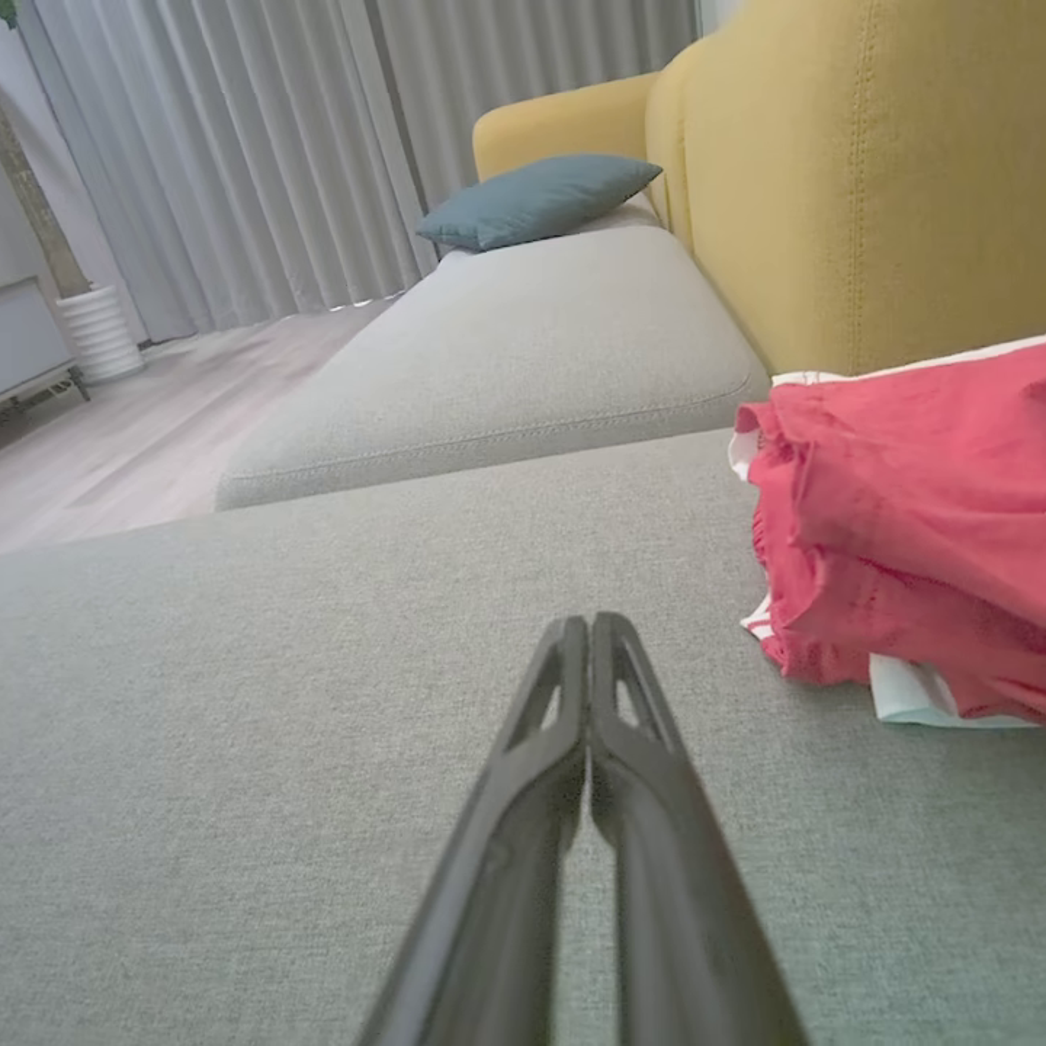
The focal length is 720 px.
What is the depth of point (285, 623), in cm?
32.3
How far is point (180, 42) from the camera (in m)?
3.157
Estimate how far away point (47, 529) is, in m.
1.653
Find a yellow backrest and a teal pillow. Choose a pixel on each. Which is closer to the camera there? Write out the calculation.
Yellow backrest: pixel (963, 169), depth ≈ 46.5 cm
Teal pillow: pixel (538, 201), depth ≈ 159.1 cm
Comparison: 46.5 < 159.1
Closer: yellow backrest
